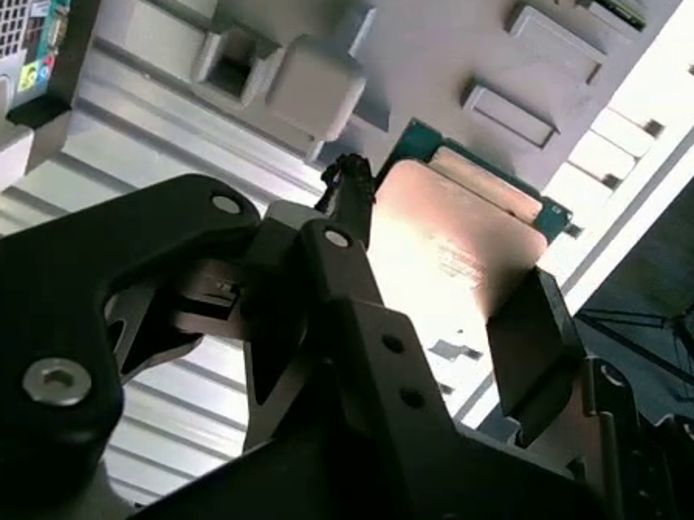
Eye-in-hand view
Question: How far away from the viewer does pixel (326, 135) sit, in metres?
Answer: 0.230 metres.

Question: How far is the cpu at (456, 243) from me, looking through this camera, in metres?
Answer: 0.153 metres.

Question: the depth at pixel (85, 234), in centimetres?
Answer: 9.0 centimetres.

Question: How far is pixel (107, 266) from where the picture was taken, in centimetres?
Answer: 8.6 centimetres.

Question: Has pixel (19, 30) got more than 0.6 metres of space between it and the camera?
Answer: No.

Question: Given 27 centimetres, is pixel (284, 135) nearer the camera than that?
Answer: No.

